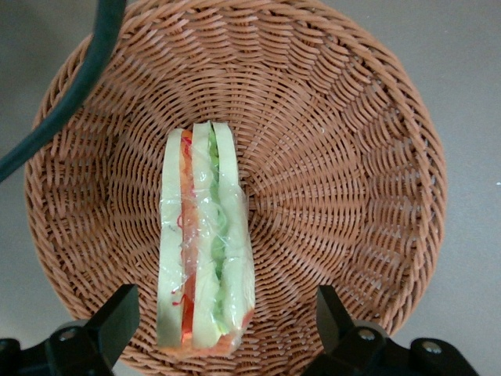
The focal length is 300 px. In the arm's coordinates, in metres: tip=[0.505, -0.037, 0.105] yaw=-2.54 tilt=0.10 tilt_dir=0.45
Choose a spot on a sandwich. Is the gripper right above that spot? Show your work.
Sandwich: at (205, 243)
Going straight down, the gripper lands at: (230, 289)
Gap right in the image ≈ -0.014 m
Gap up in the image ≈ 0.024 m
Image right, in the arm's axes = (cos(yaw), sin(yaw)) = (cos(-2.54), sin(-2.54)) = (-0.824, -0.566)
Image up, in the arm's axes = (-sin(yaw), cos(yaw)) = (0.566, -0.824)
Move = gap right × image right + gap up × image up = -0.014 × (-0.824, -0.566) + 0.024 × (0.566, -0.824) = (0.025, -0.012) m
Goal = tip + move = (0.505, -0.037) + (0.025, -0.012) = (0.530, -0.049) m
Distance to move = √(0.025² + (-0.012)²) = 0.028 m
Lined up (within 0.02 m)? 0.028 ≥ 0.02, so no
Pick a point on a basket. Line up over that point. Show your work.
Basket: at (337, 157)
Going straight down, the gripper lands at: (230, 289)
Gap right in the image ≈ 0.070 m
Gap up in the image ≈ 0.067 m
Image right, in the arm's axes = (cos(yaw), sin(yaw)) = (cos(-2.54), sin(-2.54)) = (-0.824, -0.566)
Image up, in the arm's axes = (-sin(yaw), cos(yaw)) = (0.566, -0.824)
Move = gap right × image right + gap up × image up = 0.070 × (-0.824, -0.566) + 0.067 × (0.566, -0.824) = (-0.020, -0.095) m
Goal = tip + move = (0.505, -0.037) + (-0.020, -0.095) = (0.485, -0.132) m
Distance to move = √((-0.020)² + (-0.095)²) = 0.097 m
Lined up to begin with (within 0.02 m)? 0.097 ≥ 0.02, so no
